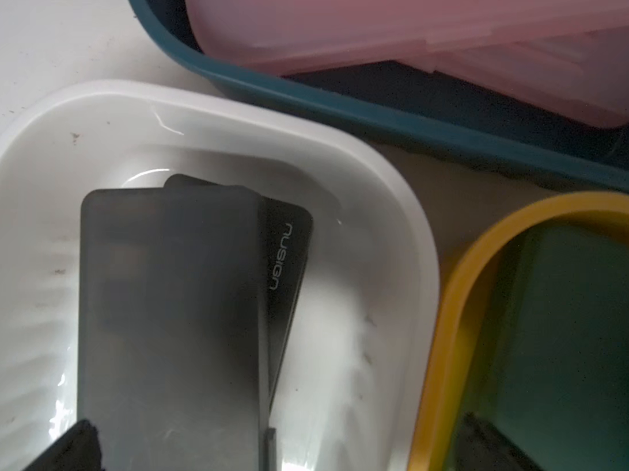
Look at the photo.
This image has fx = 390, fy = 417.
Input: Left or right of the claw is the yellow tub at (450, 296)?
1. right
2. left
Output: 1
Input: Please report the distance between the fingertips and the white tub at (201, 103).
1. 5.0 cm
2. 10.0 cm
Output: 2
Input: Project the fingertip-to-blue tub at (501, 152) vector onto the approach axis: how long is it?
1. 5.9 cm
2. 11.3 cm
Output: 1
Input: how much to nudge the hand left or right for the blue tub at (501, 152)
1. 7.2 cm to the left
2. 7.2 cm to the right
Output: 2
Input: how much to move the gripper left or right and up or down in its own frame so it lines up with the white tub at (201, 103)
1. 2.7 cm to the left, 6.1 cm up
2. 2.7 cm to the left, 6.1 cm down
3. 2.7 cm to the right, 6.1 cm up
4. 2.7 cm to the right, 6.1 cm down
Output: 1
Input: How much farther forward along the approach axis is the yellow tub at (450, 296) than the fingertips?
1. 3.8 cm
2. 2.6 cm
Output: 1
